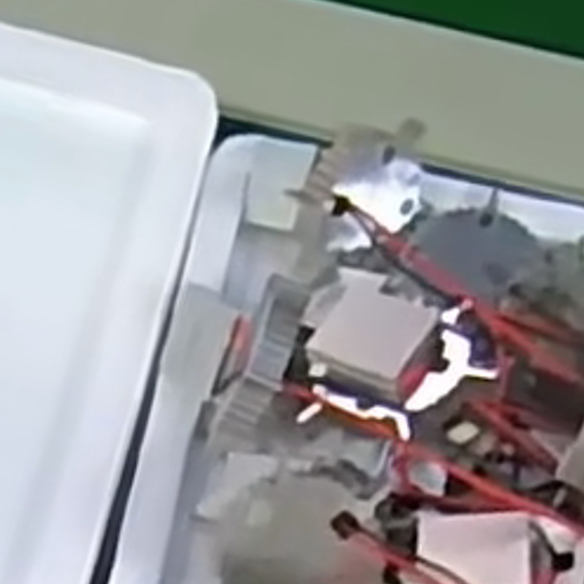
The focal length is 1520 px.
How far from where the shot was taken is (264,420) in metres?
0.311

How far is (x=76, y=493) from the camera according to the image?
31.4cm

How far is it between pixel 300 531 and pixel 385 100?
0.454 feet

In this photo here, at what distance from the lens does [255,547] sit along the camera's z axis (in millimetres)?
287

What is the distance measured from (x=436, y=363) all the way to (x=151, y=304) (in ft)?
0.221

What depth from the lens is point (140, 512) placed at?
0.318 meters

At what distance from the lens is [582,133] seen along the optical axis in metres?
0.395

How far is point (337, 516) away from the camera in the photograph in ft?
0.953

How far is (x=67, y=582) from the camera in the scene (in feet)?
0.999

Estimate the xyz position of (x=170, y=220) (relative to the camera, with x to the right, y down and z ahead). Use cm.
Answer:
(-2.8, -1.6, 34.6)

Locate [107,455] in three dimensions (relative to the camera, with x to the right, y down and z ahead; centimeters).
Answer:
(-3.9, 3.4, 31.7)

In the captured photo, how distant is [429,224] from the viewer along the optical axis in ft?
1.150

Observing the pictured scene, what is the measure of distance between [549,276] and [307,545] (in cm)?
8.2

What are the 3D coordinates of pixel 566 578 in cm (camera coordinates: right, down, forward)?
(4.8, 5.0, 27.6)

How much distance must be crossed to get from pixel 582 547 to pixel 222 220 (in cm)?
11.4

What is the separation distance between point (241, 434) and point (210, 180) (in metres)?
0.069

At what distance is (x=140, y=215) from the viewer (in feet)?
1.141
